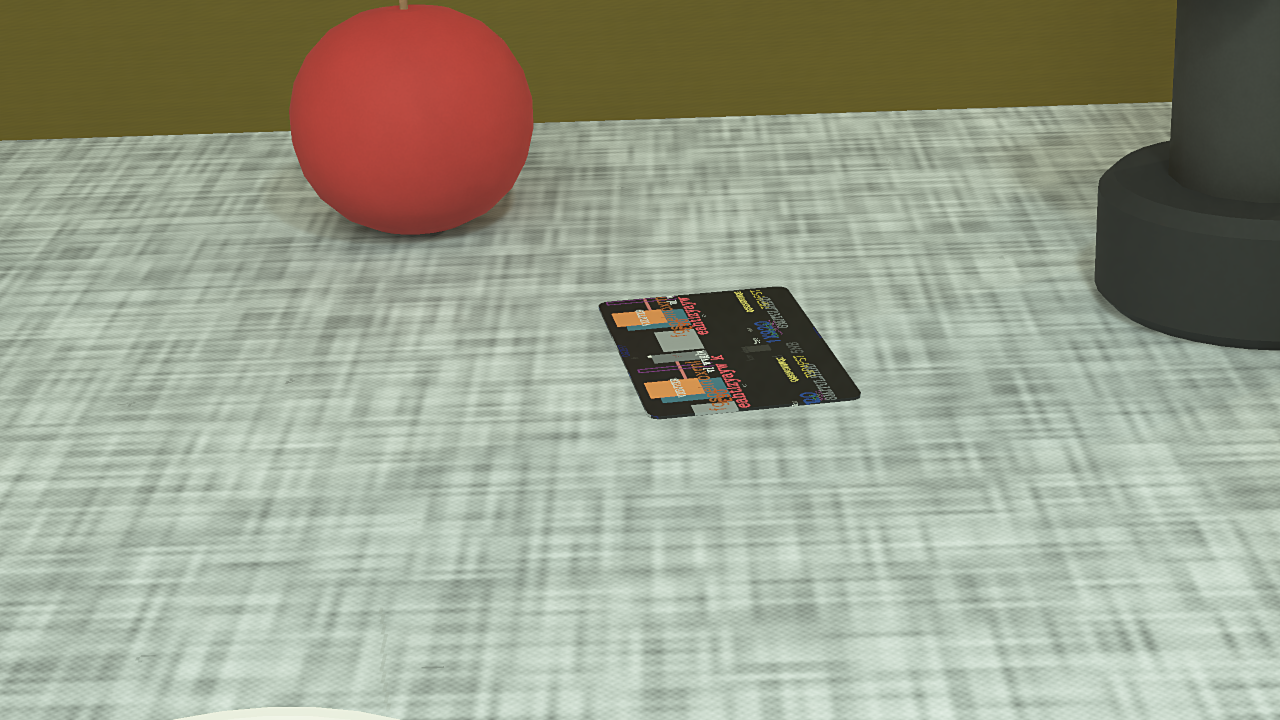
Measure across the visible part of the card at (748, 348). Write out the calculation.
True span ≈ 5.4 cm
Opposite edges: (623, 361), (824, 341)
Span in the image = √((824 - 623)² + (361 - 341)²) = 202 px
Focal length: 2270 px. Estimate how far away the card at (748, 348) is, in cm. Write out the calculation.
Depth = focal length × true span / span in the image = 2270 × 5.4 / 202 = 60.7 cm
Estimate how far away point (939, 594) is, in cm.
46.3
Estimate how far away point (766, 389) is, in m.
0.568
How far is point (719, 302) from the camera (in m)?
0.629
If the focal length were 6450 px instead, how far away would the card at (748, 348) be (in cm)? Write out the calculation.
Depth = focal length × true span / span in the image = 6450 × 5.4 / 202 = 172.4 cm
